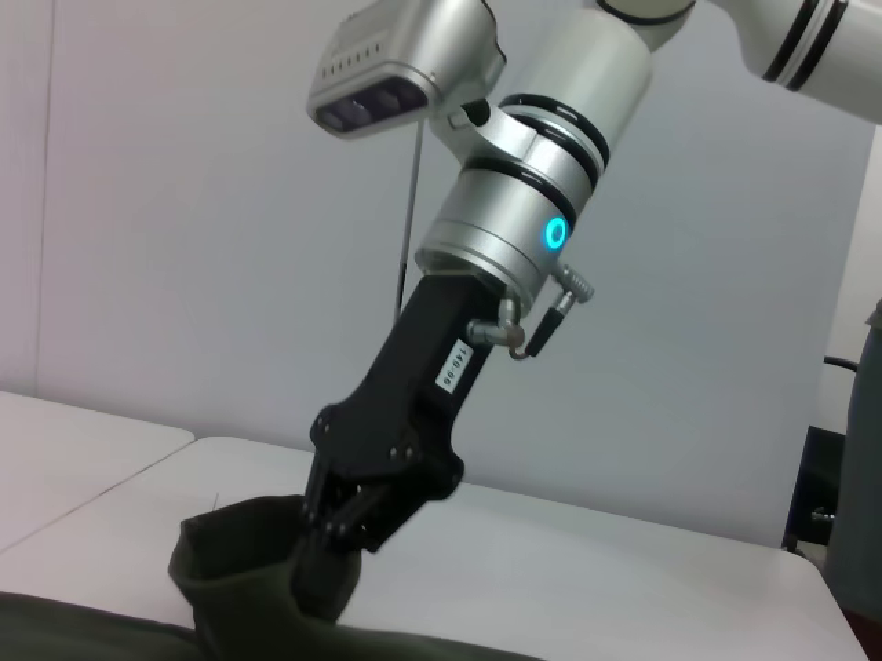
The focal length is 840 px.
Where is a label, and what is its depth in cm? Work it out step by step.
Pixel: (451, 372)
Endpoints: (443, 388), (465, 345)
Size in pixels = sqrt((465 - 443)^2 + (388 - 345)^2) = 48 px
Real size: about 2.2 cm
Distance from the camera = focal length * real size / size in pixels = 840 * 2.2 / 48 = 38.5 cm
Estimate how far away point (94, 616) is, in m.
0.502
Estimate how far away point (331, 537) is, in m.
0.377
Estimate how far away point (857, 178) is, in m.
0.733
